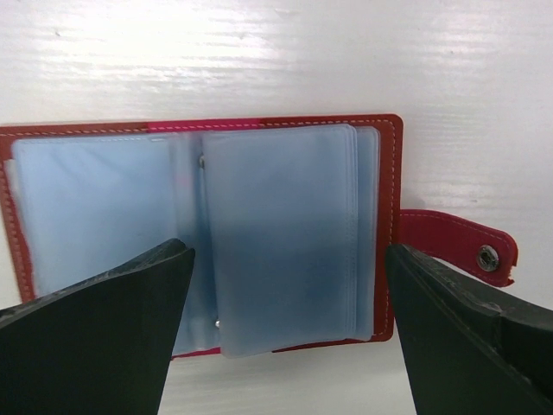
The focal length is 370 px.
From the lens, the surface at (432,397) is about 9.9 centimeters away.
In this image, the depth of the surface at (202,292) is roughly 16.0 centimeters.
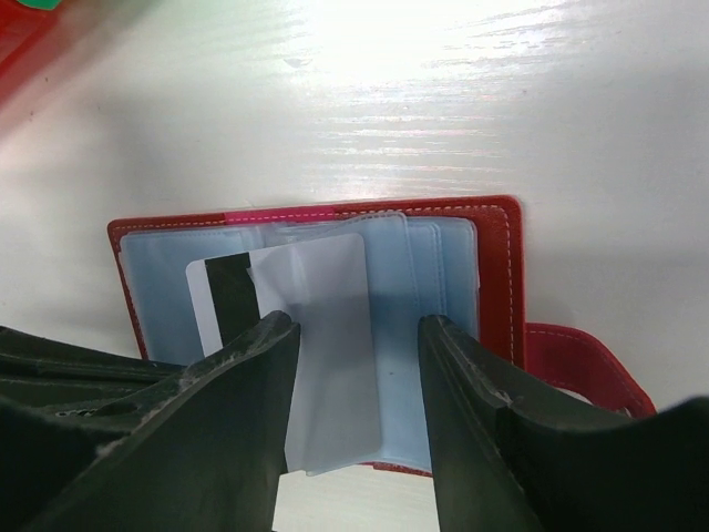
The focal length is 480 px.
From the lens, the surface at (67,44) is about 17.7 centimeters away.
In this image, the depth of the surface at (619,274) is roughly 13.5 centimeters.
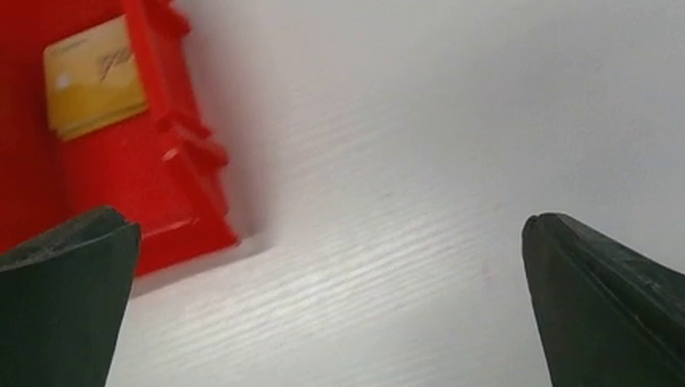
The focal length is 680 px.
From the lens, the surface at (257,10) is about 41.1 centimeters away.
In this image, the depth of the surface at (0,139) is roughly 37.3 centimeters.
